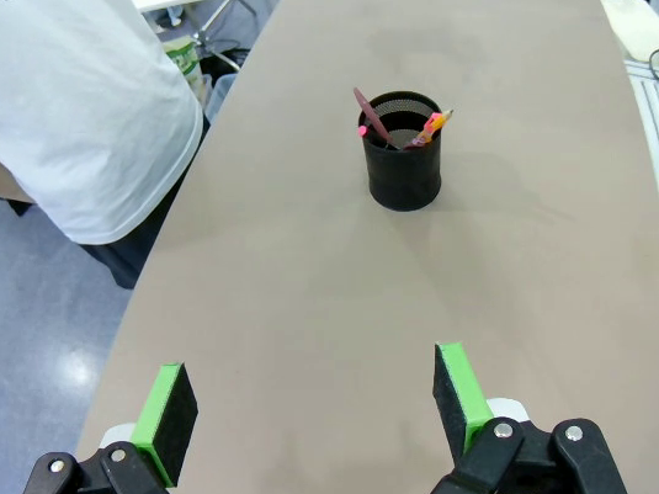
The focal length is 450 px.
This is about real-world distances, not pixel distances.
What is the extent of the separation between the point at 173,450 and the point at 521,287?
38.5cm

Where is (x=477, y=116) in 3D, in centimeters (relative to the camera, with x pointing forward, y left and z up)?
(53.2, -18.9, 16.5)

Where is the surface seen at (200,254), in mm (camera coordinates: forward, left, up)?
(507, 151, -9)

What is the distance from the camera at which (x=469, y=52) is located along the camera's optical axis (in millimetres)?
593

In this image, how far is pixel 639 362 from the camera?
0.355 meters

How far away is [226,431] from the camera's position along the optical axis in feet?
1.320

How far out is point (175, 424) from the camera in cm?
12.2

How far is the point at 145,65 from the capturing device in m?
0.561

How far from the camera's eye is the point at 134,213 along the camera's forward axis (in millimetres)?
613

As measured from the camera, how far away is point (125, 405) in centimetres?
43.0

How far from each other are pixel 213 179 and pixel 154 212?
0.519ft

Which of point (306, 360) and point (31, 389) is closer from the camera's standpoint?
point (306, 360)

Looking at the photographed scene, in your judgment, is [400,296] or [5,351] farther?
[5,351]

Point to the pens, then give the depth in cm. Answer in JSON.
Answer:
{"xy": [373, 117], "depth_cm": 41.2}

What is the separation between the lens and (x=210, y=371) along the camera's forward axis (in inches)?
17.13

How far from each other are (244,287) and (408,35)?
1.503 ft

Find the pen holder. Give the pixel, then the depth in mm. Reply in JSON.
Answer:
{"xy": [403, 171], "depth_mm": 426}

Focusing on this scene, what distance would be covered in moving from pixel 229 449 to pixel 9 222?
235.8cm
